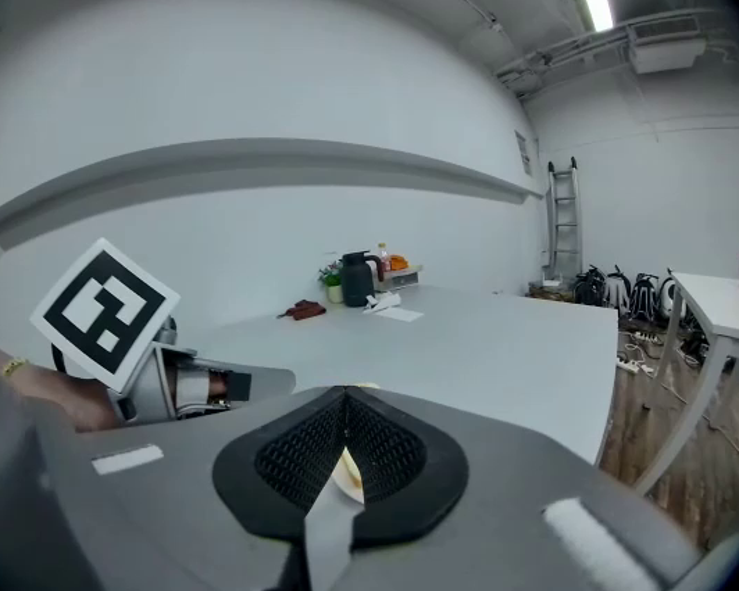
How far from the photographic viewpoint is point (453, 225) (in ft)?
4.79

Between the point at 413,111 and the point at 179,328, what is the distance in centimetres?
164.5

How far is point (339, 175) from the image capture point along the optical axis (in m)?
0.95

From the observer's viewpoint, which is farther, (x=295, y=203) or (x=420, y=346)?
(x=295, y=203)

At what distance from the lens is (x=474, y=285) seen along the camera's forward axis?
168.4cm

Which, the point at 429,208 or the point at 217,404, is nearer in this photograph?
the point at 217,404

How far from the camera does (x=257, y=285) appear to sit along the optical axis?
2.685ft

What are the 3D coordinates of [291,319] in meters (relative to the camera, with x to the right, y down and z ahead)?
(-0.297, 0.096, 0.763)

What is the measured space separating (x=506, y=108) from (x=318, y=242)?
2.74 metres

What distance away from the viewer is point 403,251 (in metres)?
1.22

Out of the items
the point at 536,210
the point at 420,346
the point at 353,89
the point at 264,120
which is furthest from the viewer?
the point at 536,210

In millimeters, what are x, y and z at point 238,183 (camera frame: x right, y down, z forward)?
(-548, -466, 706)

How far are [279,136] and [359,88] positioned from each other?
0.55 m

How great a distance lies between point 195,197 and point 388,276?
871 mm

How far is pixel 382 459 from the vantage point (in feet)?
0.27

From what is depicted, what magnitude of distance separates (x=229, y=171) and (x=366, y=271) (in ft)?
2.37

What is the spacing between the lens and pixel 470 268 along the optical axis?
63.98 inches

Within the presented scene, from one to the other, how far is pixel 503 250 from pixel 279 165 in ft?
6.96

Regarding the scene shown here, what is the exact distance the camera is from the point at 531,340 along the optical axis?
40.0 cm

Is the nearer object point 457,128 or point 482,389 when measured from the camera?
point 482,389

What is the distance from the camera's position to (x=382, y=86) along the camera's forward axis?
84.5 cm

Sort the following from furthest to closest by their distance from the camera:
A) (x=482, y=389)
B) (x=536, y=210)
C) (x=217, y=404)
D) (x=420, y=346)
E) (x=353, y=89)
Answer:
1. (x=536, y=210)
2. (x=353, y=89)
3. (x=420, y=346)
4. (x=482, y=389)
5. (x=217, y=404)

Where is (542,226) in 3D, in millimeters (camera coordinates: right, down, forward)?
(2659, -977, 2644)
